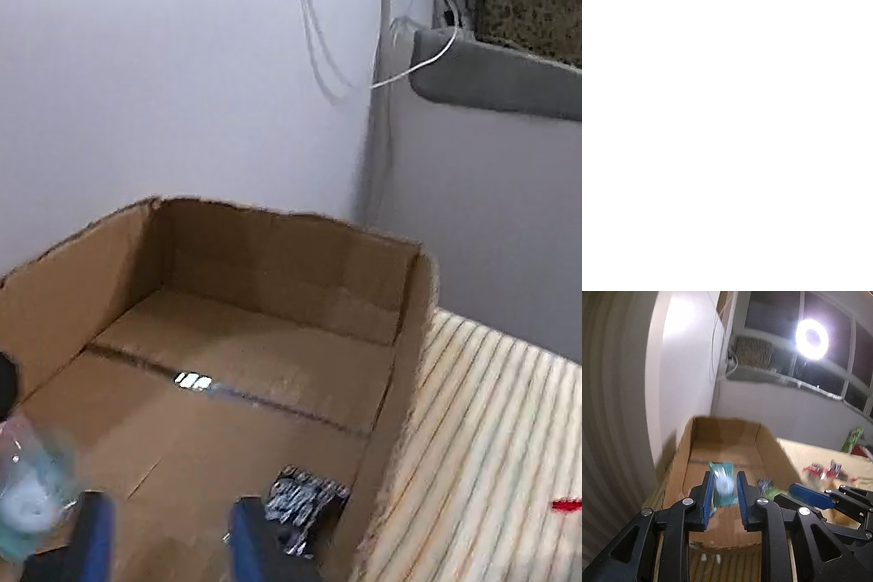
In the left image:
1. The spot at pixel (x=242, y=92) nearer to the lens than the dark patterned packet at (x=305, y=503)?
no
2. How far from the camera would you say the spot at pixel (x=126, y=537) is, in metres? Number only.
0.160
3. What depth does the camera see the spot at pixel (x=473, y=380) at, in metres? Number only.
0.276
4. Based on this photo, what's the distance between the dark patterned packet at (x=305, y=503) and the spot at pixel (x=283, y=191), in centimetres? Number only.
38.4
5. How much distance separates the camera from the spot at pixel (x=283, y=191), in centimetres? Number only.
52.2
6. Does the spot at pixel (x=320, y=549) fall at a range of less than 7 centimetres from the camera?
no
